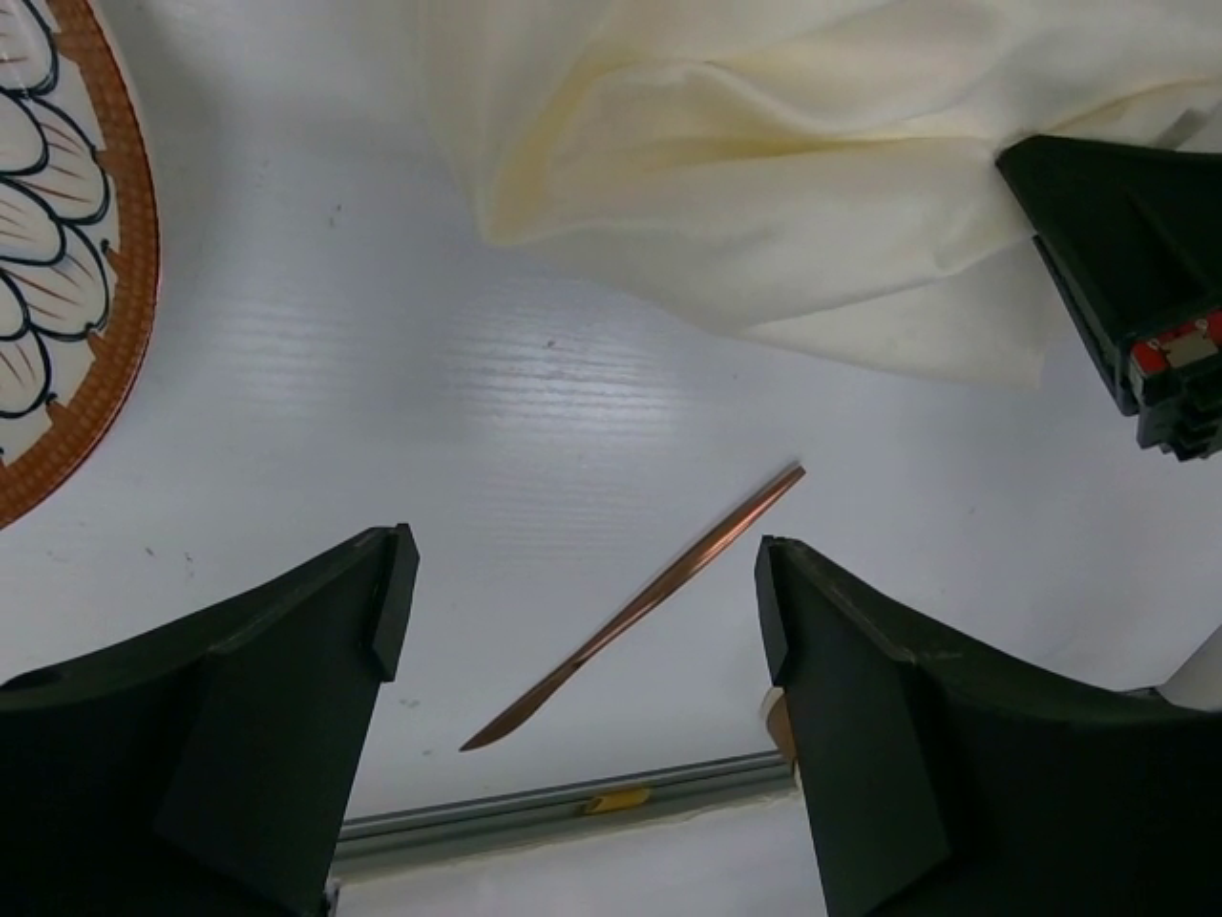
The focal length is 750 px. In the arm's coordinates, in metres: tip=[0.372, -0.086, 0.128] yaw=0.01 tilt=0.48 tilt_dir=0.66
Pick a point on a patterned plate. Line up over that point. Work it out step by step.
Patterned plate: pixel (79, 209)
Spot straight below the gripper: (457, 328)
Offset right in the picture ≈ -0.084 m
Offset up in the picture ≈ 0.052 m
Picture right, in the arm's axes = (cos(yaw), sin(yaw)) = (cos(0.01), sin(0.01)) = (1.000, 0.010)
Picture up, in the arm's axes = (-sin(yaw), cos(yaw)) = (-0.010, 1.000)
Move = offset right × picture right + offset up × picture up = -0.084 × (1.000, 0.010) + 0.052 × (-0.010, 1.000) = (-0.085, 0.051) m
Target = tip + move = (0.372, -0.086) + (-0.085, 0.051) = (0.287, -0.035) m
Length of the move = √((-0.085)² + 0.051²) = 0.099 m
Lined up before moving (within 0.02 m)? 0.099 ≥ 0.02, so no
